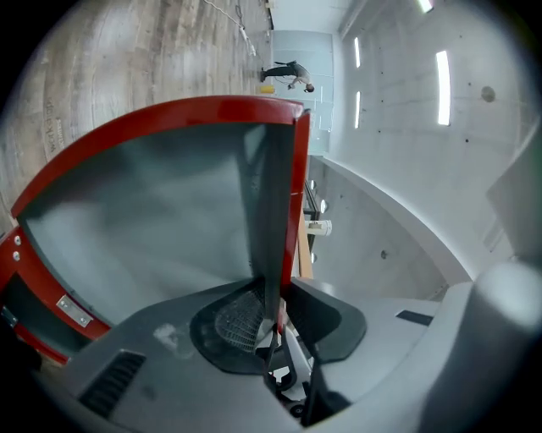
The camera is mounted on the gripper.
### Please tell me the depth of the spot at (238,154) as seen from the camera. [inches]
2.9 inches

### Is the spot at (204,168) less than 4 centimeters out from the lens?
no

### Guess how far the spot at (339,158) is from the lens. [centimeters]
454.6 centimeters

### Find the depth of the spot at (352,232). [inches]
167.5 inches

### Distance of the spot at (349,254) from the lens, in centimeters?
428.9 centimeters

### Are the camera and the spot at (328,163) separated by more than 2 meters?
yes

